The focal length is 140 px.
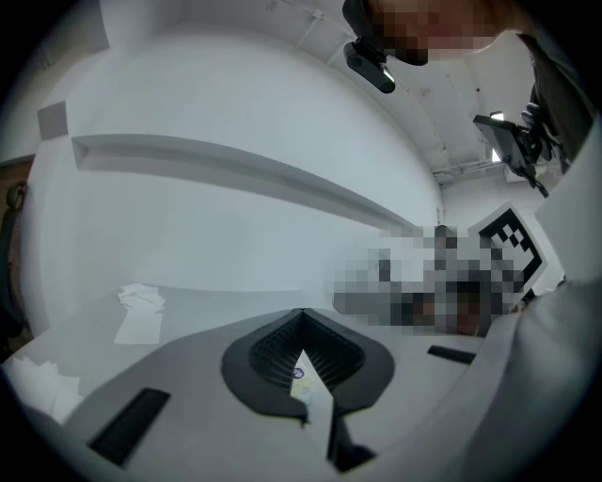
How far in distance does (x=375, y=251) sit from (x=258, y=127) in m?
1.458

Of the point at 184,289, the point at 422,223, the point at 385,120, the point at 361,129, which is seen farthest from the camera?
the point at 422,223

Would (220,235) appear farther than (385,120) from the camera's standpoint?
No

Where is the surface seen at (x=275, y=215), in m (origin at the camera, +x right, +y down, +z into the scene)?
(-0.161, -0.162, 0.876)

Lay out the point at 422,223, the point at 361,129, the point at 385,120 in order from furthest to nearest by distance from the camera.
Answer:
1. the point at 422,223
2. the point at 385,120
3. the point at 361,129

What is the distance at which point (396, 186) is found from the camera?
1.371 metres

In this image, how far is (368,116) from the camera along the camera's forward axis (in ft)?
3.913

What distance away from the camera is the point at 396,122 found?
5.218 feet

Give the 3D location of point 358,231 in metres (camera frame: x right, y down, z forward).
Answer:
(0.531, -0.089, 1.241)

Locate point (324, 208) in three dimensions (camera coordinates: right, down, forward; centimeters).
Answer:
(18.5, -24.7, 105.9)

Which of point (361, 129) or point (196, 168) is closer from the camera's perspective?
point (196, 168)

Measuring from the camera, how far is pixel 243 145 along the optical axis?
621 mm

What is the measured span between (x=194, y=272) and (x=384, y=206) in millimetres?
1557

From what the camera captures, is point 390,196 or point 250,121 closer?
point 250,121

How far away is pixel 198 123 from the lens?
1.630ft

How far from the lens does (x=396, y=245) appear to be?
161.0cm

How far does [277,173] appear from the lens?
85.8 cm

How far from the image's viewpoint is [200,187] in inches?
26.18

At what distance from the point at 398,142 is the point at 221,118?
2170mm

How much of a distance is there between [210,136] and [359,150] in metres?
1.133

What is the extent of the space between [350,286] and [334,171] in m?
0.956

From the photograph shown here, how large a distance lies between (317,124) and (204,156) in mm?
785

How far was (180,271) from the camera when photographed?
2.035 feet
